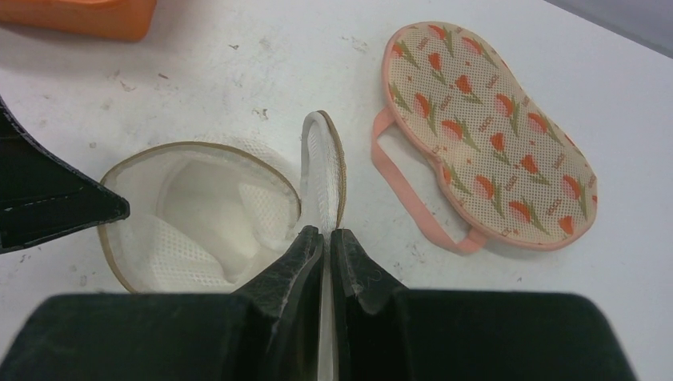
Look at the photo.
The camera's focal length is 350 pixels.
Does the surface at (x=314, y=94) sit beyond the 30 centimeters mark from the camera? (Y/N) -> Y
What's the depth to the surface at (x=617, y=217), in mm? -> 459 millimeters.
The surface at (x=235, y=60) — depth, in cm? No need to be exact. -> Maybe 42 centimeters.
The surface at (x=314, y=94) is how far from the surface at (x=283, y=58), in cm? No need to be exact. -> Around 6 centimeters.
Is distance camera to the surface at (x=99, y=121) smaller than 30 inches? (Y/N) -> Y
